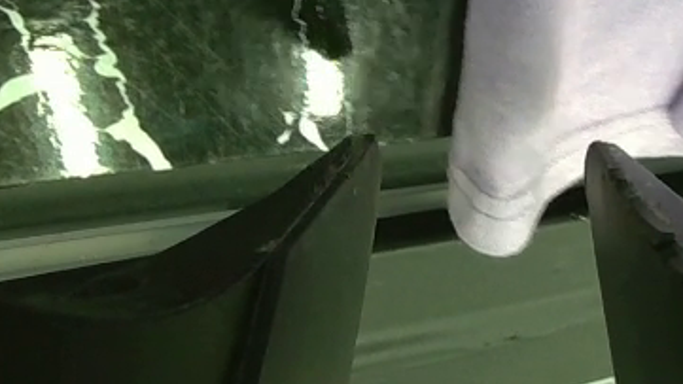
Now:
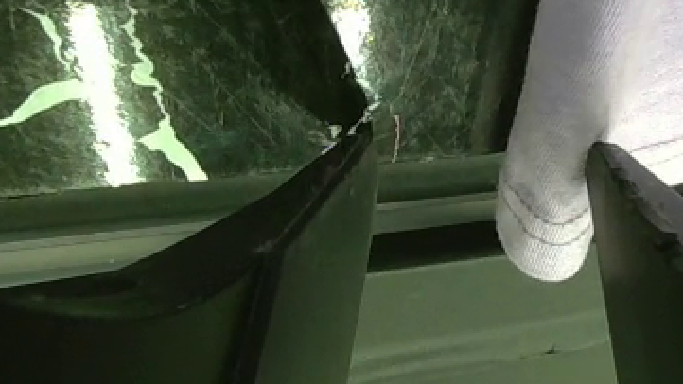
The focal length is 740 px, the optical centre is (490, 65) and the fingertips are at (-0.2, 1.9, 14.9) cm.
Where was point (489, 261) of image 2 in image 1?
[446, 246]
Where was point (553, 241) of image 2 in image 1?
[498, 216]
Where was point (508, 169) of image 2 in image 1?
[455, 150]
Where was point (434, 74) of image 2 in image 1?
[378, 61]
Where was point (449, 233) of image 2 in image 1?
[409, 220]
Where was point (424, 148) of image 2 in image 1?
[375, 133]
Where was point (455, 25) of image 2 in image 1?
[394, 13]
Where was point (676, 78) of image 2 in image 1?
[605, 59]
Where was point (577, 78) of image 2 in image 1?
[511, 57]
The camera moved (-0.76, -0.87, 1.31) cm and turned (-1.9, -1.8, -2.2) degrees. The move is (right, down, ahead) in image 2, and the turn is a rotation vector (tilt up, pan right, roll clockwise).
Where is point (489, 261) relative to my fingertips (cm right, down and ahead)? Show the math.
Same point in image 1: (446, 246)
Lens distortion: small
With the camera's turn undone = (446, 246) rotated by (1.9, 1.8, 2.2) degrees = (463, 219)
Disparity in y = 219 - 261 = -42 px
Pixels from centre = 219 - 65 = 154 px
Depth = (focal length * move down - pixels from centre * move ahead) / disparity = (740 * (-0.87) - 154 * 1.31) / (-42) = (-643.8 - 201.74) / (-42) = -845.54 / (-42) = 20.1 cm
Right of the camera = (x - centre x) * depth / focal length = (489 - 490) * 20.1 / 740 = 0.0 cm
Down from the camera = (y - centre y) * depth / focal length = (261 - 65) * 20.1 / 740 = 5.3 cm
From the fingertips = (right, down, depth) - fingertips = (0.0, 5.3, 20.1) - (-0.2, 1.9, 14.9) = (0.2, 3.4, 5.2) cm
If I closed now, would that point be between the fingertips? no
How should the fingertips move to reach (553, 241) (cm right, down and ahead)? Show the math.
Same point in image 1: (498, 216)
Lens distortion: small
With the camera's turn undone = (498, 216) rotated by (1.9, 1.8, 2.2) degrees = (516, 191)
Disparity in y = 191 - 241 = -50 px
Pixels from centre = 191 - 65 = 126 px
Depth = (focal length * move down - pixels from centre * move ahead) / disparity = (740 * (-0.87) - 126 * 1.31) / (-50) = (-643.8 - 165.06) / (-50) = -808.86 / (-50) = 16.2 cm
Right of the camera = (x - centre x) * depth / focal length = (553 - 490) * 16.2 / 740 = 1.4 cm
Down from the camera = (y - centre y) * depth / focal length = (241 - 65) * 16.2 / 740 = 3.9 cm
From the fingertips = (right, down, depth) - fingertips = (1.4, 3.9, 16.2) - (-0.2, 1.9, 14.9) = (1.6, 2.0, 1.3) cm
If I closed now, would that point be between the fingertips? no
